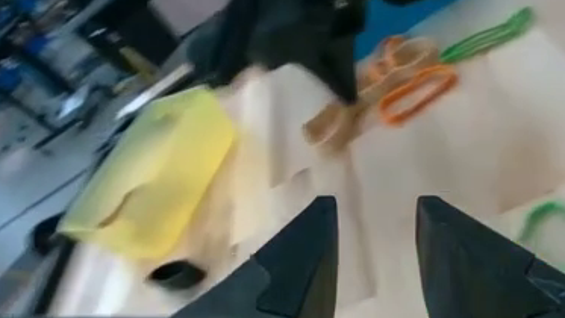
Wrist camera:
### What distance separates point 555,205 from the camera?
~262 millimeters.

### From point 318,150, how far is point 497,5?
~208 millimeters.

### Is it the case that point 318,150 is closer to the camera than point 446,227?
No.

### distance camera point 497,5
~414 millimeters.

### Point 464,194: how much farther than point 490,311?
~243 millimeters.

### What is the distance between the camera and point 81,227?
~517 millimeters.

